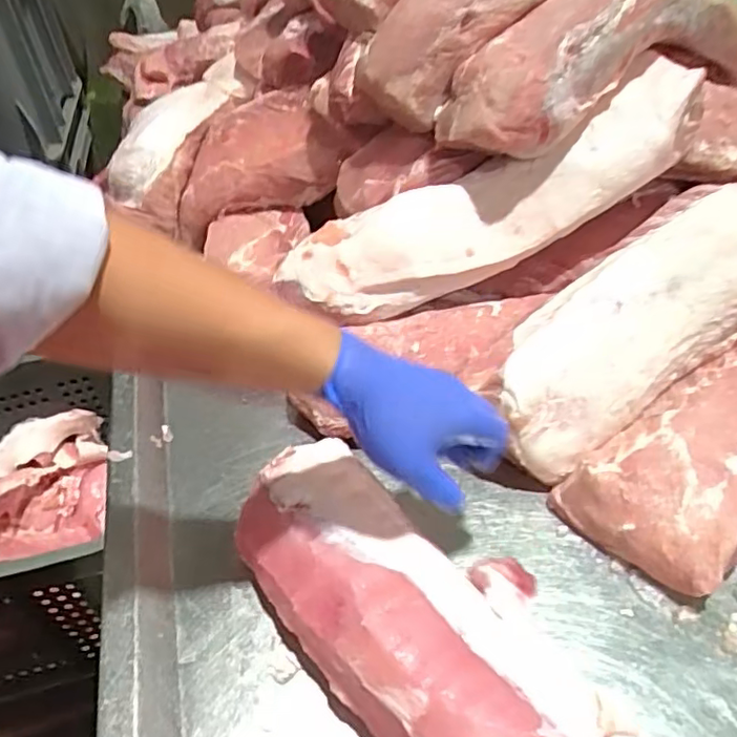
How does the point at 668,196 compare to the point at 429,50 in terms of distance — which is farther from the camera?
the point at 668,196

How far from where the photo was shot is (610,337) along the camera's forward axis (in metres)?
0.557

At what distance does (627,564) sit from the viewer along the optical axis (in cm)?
51.1

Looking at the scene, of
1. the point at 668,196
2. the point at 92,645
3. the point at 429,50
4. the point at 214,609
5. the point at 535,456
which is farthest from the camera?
the point at 92,645

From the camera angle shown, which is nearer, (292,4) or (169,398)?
(169,398)

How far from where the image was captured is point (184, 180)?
0.842 meters

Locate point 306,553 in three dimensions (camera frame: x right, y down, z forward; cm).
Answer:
(-4.5, 13.3, 45.4)

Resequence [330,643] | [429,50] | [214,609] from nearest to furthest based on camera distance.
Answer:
[330,643]
[214,609]
[429,50]

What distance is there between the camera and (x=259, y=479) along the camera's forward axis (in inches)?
20.75

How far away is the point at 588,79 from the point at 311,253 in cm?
30.7

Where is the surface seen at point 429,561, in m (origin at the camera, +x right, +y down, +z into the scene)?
(0.042, 0.133, 0.436)

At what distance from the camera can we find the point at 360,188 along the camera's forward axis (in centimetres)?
69.3

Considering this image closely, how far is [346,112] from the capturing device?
0.713 metres

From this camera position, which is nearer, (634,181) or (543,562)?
(543,562)

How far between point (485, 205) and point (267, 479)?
1.109ft

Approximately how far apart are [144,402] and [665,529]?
50.1 cm

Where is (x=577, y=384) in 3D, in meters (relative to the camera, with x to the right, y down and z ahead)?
(0.180, 0.014, 0.544)

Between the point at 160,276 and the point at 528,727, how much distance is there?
324 mm

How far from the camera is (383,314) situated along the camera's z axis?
628 millimetres

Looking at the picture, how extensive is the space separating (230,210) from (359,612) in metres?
0.591

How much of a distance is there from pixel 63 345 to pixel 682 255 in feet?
1.713

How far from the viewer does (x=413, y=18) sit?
24.31 inches

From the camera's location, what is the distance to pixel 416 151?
683 mm
